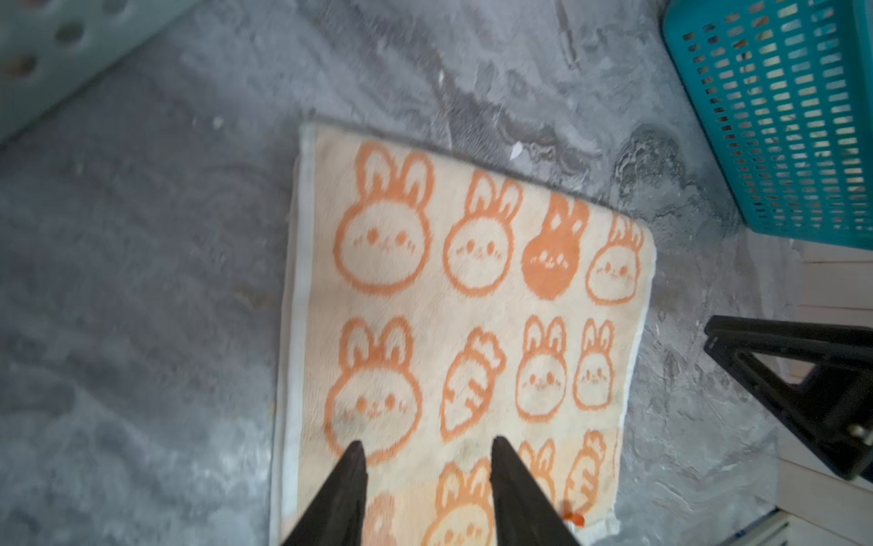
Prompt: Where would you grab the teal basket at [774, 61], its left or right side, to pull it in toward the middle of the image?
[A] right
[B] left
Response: B

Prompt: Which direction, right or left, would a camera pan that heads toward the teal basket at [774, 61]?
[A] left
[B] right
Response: B

